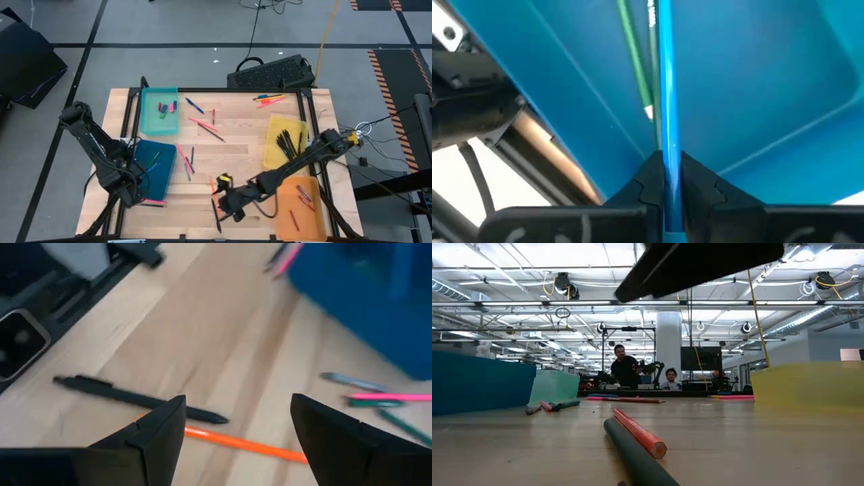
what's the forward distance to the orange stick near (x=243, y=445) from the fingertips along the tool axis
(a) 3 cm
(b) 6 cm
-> (b) 6 cm
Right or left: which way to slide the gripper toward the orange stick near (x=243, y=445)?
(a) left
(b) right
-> (b) right
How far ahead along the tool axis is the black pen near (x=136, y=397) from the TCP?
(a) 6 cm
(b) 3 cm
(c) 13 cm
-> (a) 6 cm
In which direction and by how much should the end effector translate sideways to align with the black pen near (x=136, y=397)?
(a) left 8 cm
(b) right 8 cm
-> (a) left 8 cm
